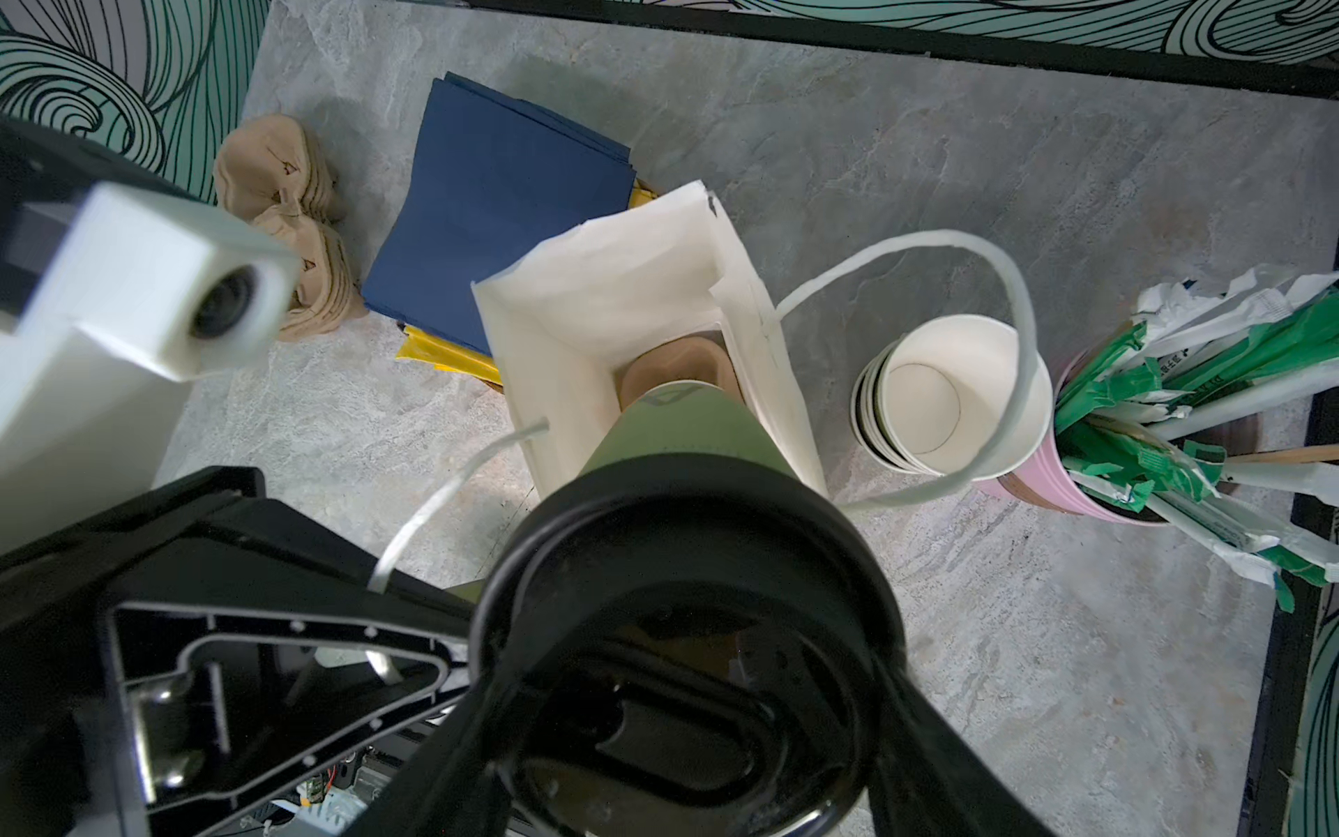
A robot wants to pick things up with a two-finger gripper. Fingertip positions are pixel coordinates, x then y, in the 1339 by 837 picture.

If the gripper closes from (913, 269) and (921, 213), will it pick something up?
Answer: Yes

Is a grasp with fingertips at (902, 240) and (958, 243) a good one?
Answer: No

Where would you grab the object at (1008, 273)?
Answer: [[917, 262], [920, 220]]

